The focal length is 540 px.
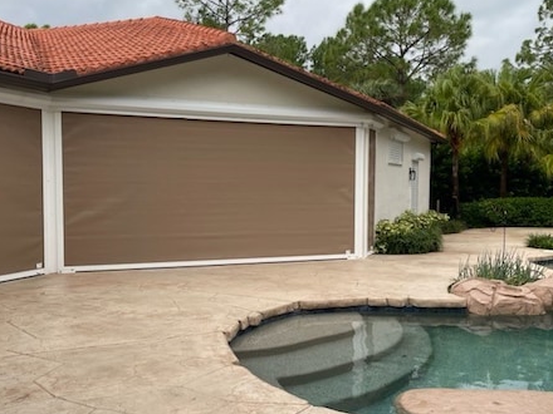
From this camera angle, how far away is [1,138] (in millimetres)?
8461

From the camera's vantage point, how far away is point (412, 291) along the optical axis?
26.5ft

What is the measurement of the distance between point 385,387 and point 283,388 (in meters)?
0.99

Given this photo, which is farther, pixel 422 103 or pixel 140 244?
pixel 422 103

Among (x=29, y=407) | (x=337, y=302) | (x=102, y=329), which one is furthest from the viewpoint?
(x=337, y=302)

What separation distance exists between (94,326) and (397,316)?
4.07 metres

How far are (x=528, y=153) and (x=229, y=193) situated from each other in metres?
15.2

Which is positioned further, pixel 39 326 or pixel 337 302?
pixel 337 302

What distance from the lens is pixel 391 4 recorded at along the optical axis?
29.5 metres

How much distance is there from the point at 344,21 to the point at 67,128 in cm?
2476

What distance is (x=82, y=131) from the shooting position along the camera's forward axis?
9.56 meters

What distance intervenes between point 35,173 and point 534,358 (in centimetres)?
795

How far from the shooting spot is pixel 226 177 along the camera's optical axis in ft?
34.7

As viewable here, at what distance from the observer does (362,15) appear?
30065 millimetres

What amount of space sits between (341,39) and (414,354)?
1070 inches

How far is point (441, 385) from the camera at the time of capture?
5210 mm

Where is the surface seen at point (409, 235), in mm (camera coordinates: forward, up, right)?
(12748, -671, 3132)

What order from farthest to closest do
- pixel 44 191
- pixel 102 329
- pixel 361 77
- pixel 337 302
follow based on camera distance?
1. pixel 361 77
2. pixel 44 191
3. pixel 337 302
4. pixel 102 329

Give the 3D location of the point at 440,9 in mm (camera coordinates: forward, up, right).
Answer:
(29557, 10770, 8921)

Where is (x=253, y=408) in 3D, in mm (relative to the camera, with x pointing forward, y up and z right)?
(3738, -1412, -163)

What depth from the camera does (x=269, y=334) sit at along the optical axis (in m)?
6.52

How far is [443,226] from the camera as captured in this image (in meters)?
18.1
